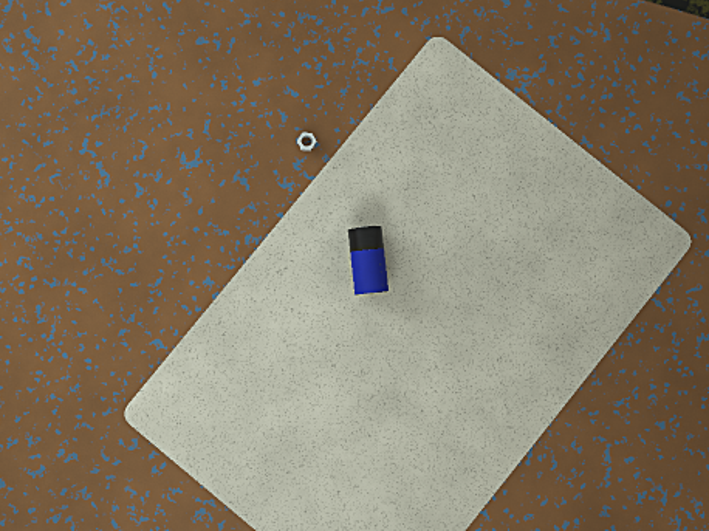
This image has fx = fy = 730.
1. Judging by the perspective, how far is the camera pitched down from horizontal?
85 degrees.
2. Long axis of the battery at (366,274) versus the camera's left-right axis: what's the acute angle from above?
84 degrees.
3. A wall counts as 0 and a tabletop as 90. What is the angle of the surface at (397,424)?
90 degrees.
